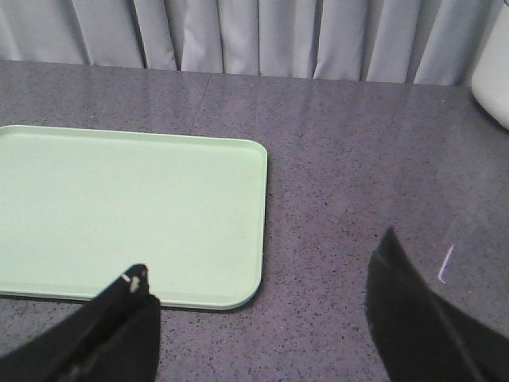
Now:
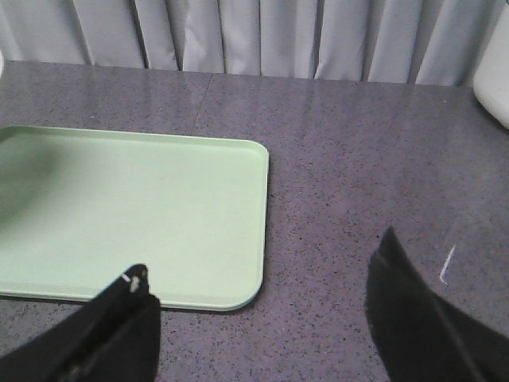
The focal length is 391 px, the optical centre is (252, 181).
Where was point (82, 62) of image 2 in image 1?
[81, 62]
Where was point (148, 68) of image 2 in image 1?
[147, 68]
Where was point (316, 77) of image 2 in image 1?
[315, 77]
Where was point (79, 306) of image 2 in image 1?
[79, 305]
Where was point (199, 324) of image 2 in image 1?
[198, 322]
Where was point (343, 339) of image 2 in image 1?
[342, 337]
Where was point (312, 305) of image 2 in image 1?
[310, 304]
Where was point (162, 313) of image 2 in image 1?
[161, 312]
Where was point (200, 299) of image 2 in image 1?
[199, 298]
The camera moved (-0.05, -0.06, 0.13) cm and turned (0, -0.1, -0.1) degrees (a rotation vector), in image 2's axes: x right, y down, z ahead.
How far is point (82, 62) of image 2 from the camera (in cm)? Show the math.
Match in image 1: (81, 62)
Lens distortion: small
Corrected for the turn = (81, 62) rotated by (0, 0.1, 0.1) degrees = (82, 62)
Disparity in x = 82 - 82 = 0 px, too small to triangulate
Depth ~ 74.8 cm
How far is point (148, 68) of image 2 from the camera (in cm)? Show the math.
Match in image 1: (147, 68)
Lens distortion: small
Corrected for the turn = (147, 68) rotated by (0, 0.1, 0.1) degrees = (148, 68)
Disparity in x = 148 - 148 = 0 px, too small to triangulate
Depth ~ 73.0 cm
